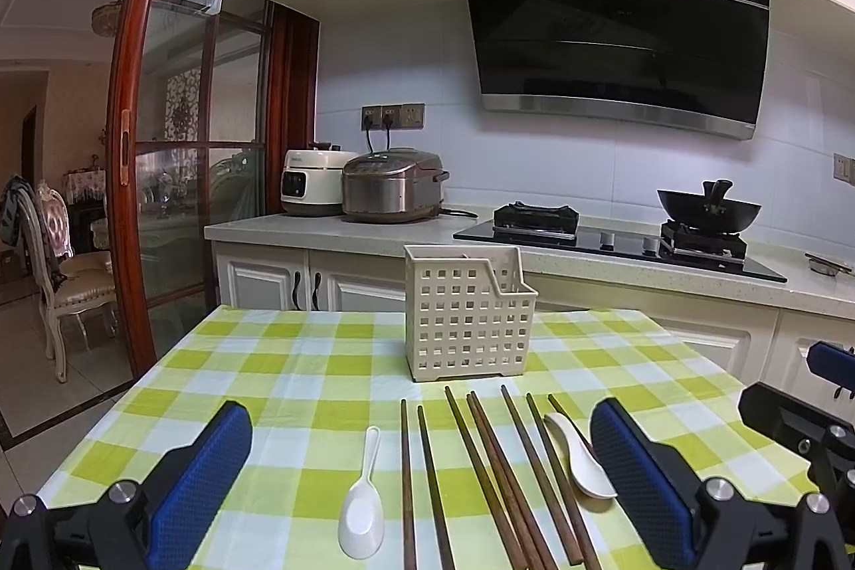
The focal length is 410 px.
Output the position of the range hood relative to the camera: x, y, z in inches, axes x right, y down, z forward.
(21.4, -29.6, 34.0)
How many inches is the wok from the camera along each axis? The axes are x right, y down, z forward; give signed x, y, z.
(26.5, -7.5, 30.7)
